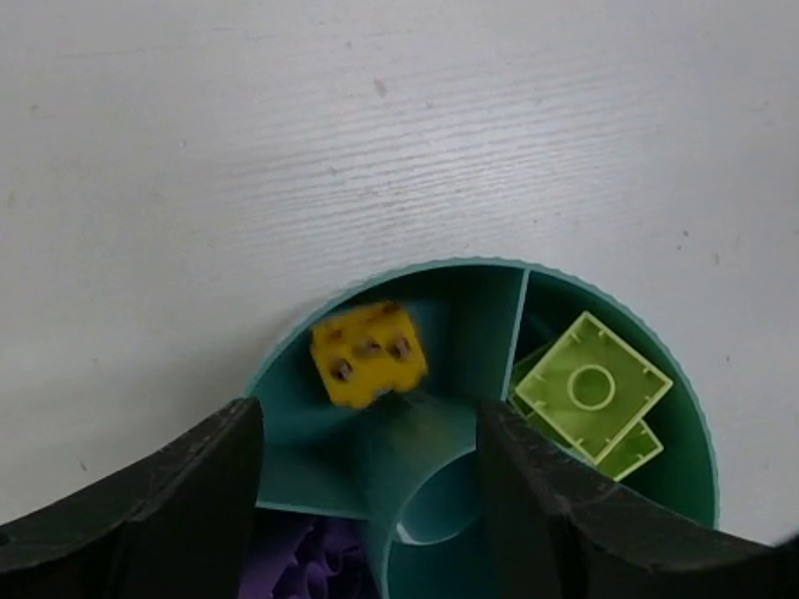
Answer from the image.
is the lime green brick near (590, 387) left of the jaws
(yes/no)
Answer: No
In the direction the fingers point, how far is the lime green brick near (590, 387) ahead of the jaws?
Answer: 0.032 m
